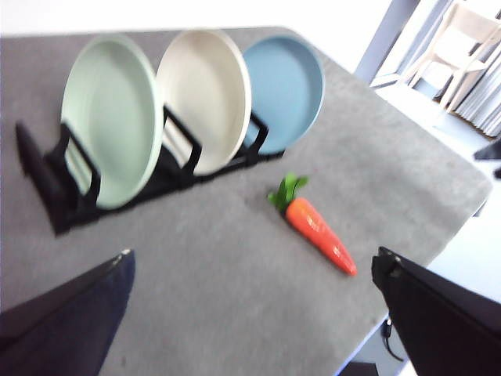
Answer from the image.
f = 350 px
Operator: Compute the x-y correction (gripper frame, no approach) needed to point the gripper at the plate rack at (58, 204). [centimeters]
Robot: left 22.2 cm, then down 8.5 cm
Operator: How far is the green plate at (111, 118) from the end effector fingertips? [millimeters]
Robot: 398 mm
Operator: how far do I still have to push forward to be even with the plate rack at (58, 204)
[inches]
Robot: 10.0 in
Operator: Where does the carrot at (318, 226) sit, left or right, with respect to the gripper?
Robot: right
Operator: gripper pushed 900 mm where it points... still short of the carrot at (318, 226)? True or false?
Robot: false
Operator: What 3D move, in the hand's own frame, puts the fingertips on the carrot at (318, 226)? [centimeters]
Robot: right 9.4 cm, then down 17.1 cm, then forward 36.9 cm
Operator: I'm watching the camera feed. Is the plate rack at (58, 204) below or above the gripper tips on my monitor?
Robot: above
